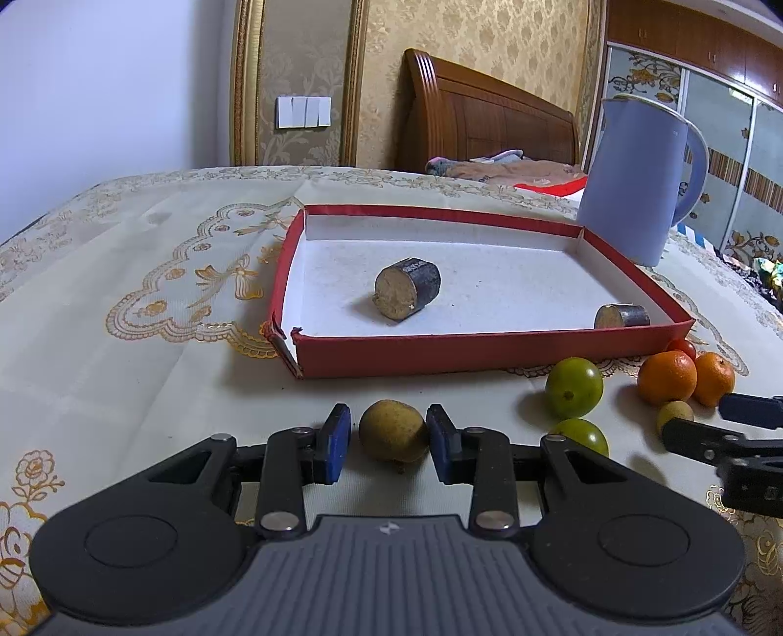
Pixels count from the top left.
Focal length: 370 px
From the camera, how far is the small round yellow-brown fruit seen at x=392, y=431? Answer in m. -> Looks like 0.138 metres.
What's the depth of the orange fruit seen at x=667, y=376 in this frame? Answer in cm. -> It's 17.7 centimetres away.
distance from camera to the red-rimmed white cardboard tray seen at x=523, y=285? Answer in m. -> 0.307 metres from the camera.
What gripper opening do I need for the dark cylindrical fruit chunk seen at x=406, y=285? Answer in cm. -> roughly 3.4 centimetres
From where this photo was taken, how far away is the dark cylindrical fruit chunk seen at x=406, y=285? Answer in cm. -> The camera is 23.2 centimetres from the dark cylindrical fruit chunk seen at x=406, y=285.
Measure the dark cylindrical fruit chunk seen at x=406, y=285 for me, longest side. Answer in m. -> 0.048 metres or so.
